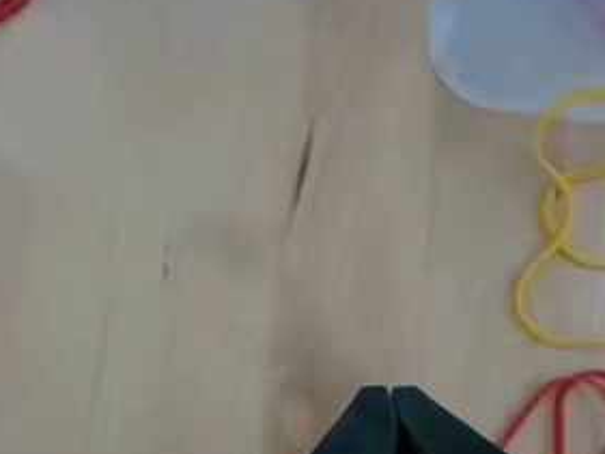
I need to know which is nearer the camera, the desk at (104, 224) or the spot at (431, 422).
spot at (431, 422)

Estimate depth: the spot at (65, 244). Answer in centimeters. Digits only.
20.4

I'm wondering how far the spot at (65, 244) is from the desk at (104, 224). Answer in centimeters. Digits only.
1.2

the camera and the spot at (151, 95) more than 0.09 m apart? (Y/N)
Y

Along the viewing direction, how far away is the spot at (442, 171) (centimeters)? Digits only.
23.3

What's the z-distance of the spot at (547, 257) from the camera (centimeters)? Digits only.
22.9

